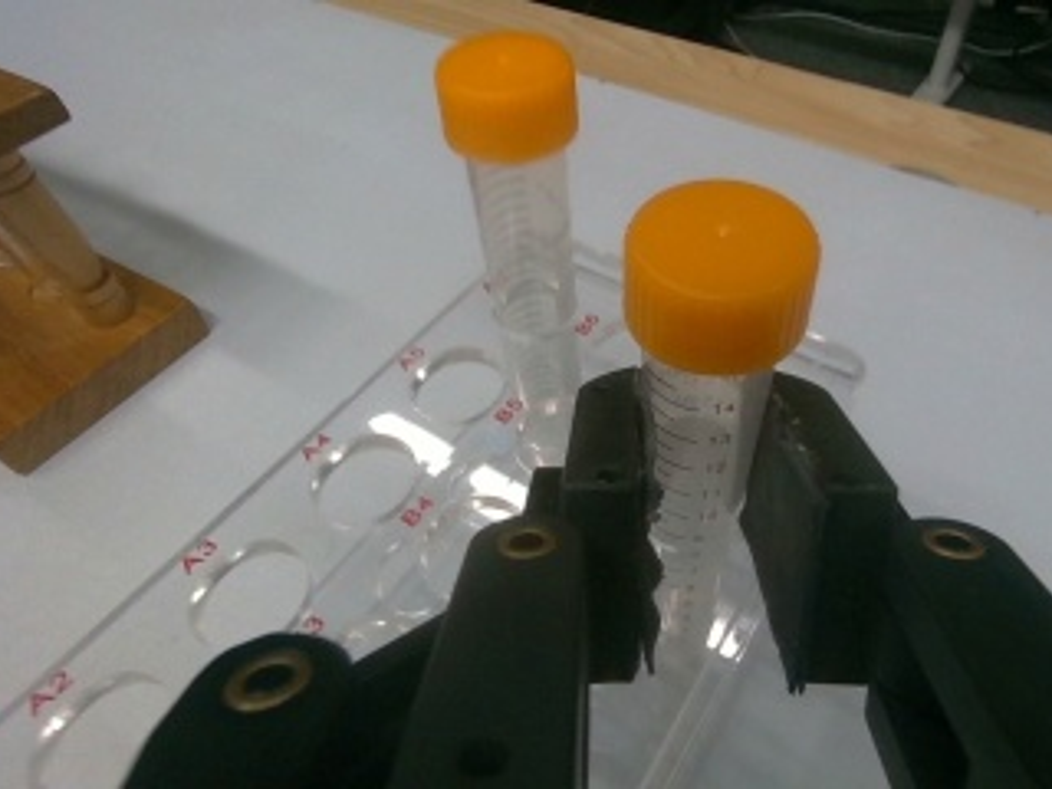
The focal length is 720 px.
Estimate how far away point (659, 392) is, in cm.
7.3
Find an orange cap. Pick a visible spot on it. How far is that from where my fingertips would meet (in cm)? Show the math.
Where the fingertips would meet: pixel (683, 435), depth ≈ 11.2 cm
Orange cap: pixel (721, 248), depth ≈ 6.1 cm
Forward = object depth − fingertip depth = 6.1 − 11.2 = -5.1 cm
Right of the fingertips ≈ -0.1 cm
Down from the fingertips ≈ -1.9 cm
Total distance = √(forward² + right² + down²) = √((-5.1)² + (-0.1)² + (-1.9)²) = 5.4 cm
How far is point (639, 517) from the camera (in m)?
0.07
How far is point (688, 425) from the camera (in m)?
0.07
